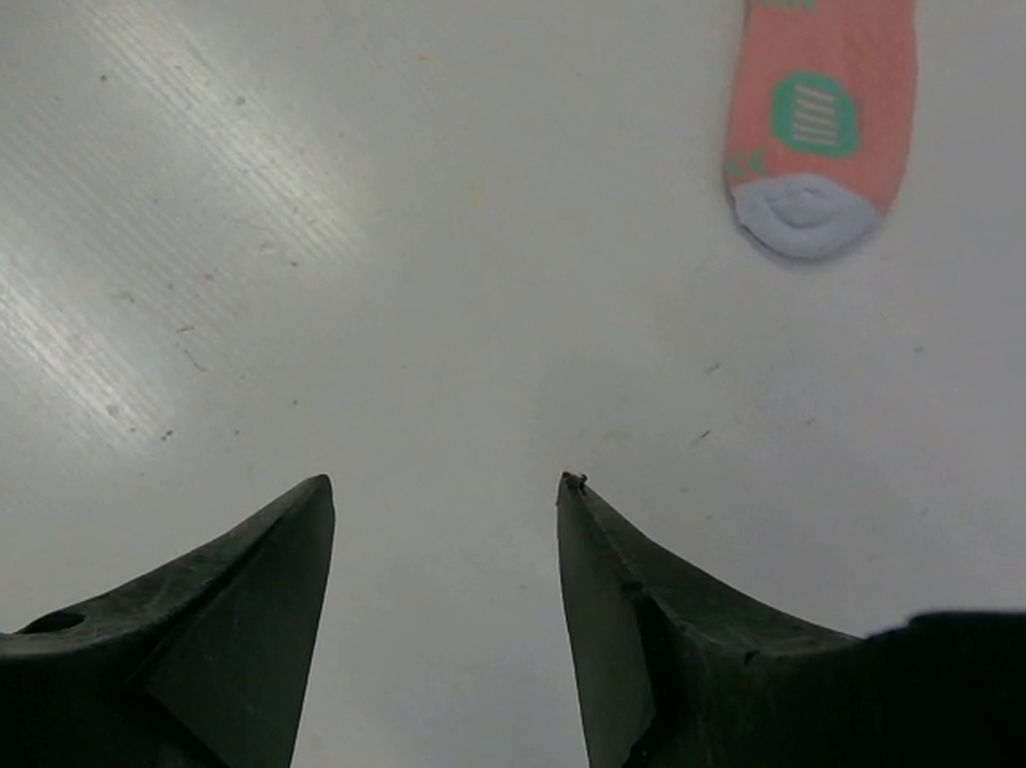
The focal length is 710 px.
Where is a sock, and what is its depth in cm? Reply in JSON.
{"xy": [829, 68], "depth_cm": 35.3}
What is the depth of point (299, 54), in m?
0.339
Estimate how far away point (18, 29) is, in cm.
32.4
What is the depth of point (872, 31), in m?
0.352
